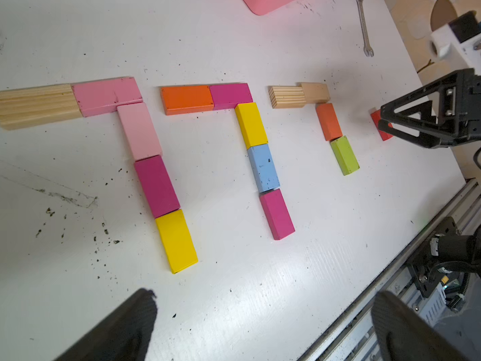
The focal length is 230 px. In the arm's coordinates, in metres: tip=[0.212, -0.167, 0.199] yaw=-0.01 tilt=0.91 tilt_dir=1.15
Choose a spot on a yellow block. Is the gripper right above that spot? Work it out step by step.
Yellow block: at (176, 242)
Where the gripper would land: (188, 273)
Error right in the picture ≈ -0.018 m
Error up in the picture ≈ 0.031 m
Picture right, in the arm's axes = (cos(yaw), sin(yaw)) = (cos(-0.01), sin(-0.01)) = (1.000, -0.010)
Picture up, in the arm's axes = (-sin(yaw), cos(yaw)) = (0.010, 1.000)
Move = error right · picture right + error up · picture up = -0.018 · (1.000, -0.010) + 0.031 · (0.010, 1.000) = (-0.018, 0.031) m
Goal = tip + move = (0.212, -0.167) + (-0.018, 0.031) = (0.194, -0.136) m
Distance to move = √((-0.018)² + 0.031²) = 0.036 m
Lined up (within 0.02 m)? 0.036 ≥ 0.02, so no
